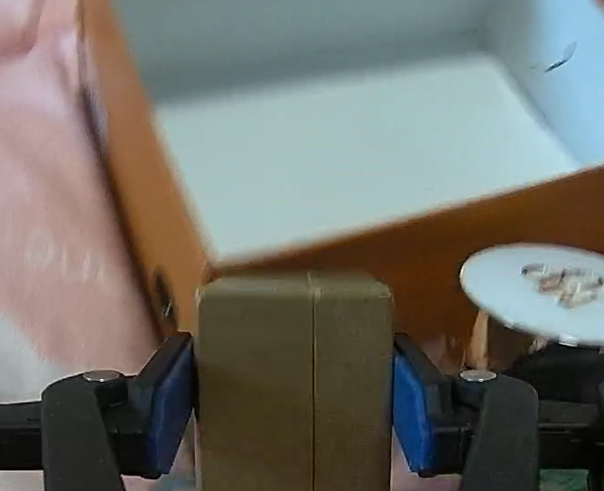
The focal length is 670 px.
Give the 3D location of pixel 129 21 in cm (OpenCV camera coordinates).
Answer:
(-9.5, -12.2, 34.5)

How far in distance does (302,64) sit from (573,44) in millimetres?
178

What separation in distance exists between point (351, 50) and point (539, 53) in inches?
5.10

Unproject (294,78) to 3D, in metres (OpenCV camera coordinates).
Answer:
(-0.005, -0.107, 0.419)

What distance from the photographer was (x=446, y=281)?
0.26 meters

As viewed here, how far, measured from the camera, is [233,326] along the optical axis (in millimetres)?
133

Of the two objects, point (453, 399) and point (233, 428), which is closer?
point (453, 399)

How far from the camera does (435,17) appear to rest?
0.45 metres

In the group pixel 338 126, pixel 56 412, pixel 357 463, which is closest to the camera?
pixel 56 412

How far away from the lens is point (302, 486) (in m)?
0.13

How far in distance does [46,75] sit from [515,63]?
12.38 inches

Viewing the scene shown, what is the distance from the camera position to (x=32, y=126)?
12.89 inches

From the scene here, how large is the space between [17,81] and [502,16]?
0.33 m

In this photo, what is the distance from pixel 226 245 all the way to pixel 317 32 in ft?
0.53

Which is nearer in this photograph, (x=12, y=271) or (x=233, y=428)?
(x=233, y=428)

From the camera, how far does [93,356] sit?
258mm

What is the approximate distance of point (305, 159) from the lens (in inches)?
15.18

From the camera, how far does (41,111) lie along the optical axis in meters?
0.34

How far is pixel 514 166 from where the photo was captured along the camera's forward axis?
0.41m

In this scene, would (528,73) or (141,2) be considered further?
(528,73)

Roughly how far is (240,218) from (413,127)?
0.13 metres

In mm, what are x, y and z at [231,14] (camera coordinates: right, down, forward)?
(-41, -134, 373)

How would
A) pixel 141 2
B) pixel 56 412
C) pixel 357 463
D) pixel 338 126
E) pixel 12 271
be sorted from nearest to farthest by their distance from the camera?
pixel 56 412 < pixel 357 463 < pixel 12 271 < pixel 141 2 < pixel 338 126
